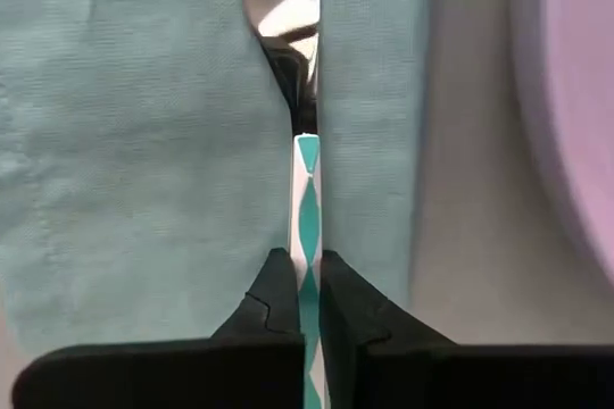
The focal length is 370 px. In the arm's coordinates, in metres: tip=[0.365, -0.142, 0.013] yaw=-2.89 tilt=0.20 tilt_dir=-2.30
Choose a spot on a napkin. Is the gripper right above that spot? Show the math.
Napkin: pixel (121, 170)
Going straight down, the gripper lands at: (315, 271)
Gap right in the image ≈ -0.051 m
Gap up in the image ≈ 0.032 m
Image right, in the arm's axes = (cos(yaw), sin(yaw)) = (cos(-2.89), sin(-2.89)) = (-0.969, -0.249)
Image up, in the arm's axes = (-sin(yaw), cos(yaw)) = (0.249, -0.969)
Move = gap right * image right + gap up * image up = -0.051 * (-0.969, -0.249) + 0.032 * (0.249, -0.969) = (0.057, -0.018) m
New position = tip + move = (0.365, -0.142) + (0.057, -0.018) = (0.422, -0.160) m
Distance to move = sqrt(0.057^2 + (-0.018)^2) = 0.060 m
Lined up (within 0.02 m)? 0.060 >= 0.02, so no
